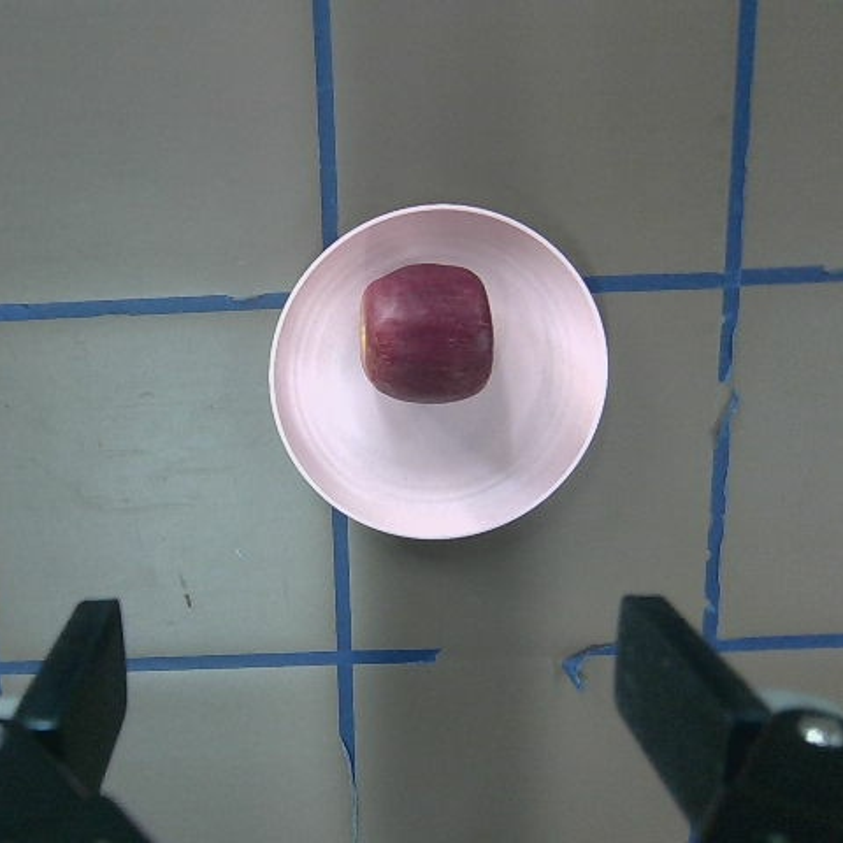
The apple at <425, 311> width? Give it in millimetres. Best guess: 68 mm.
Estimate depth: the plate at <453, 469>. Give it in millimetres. Maybe 513 mm.
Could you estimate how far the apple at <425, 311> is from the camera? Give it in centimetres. Maybe 42 cm.
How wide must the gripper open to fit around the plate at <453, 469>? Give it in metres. Around 0.20 m, I'd say.
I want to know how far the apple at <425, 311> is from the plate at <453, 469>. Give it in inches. Roughly 5 in in a straight line.
